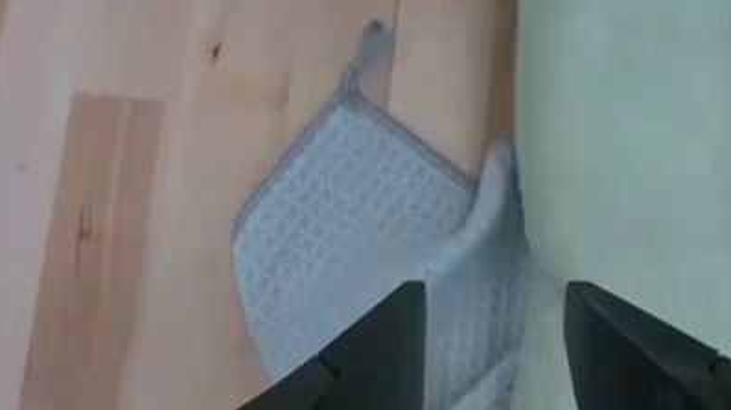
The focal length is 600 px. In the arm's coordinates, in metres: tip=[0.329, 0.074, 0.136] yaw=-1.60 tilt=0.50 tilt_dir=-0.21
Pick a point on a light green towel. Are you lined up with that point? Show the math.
Light green towel: pixel (684, 151)
Where the gripper would land: (431, 286)
Error right in the picture ≈ 0.117 m
Error up in the picture ≈ 0.061 m
Picture right, in the arm's axes = (cos(yaw), sin(yaw)) = (cos(-1.60), sin(-1.60)) = (-0.029, -1.000)
Picture up, in the arm's axes = (-sin(yaw), cos(yaw)) = (1.000, -0.029)
Move = error right · picture right + error up · picture up = 0.117 · (-0.029, -1.000) + 0.061 · (1.000, -0.029) = (0.058, -0.119) m
Goal = tip + move = (0.329, 0.074) + (0.058, -0.119) = (0.387, -0.045) m
Distance to move = √(0.058² + (-0.119)²) = 0.132 m
Lined up (within 0.02 m)? 0.132 ≥ 0.02, so no
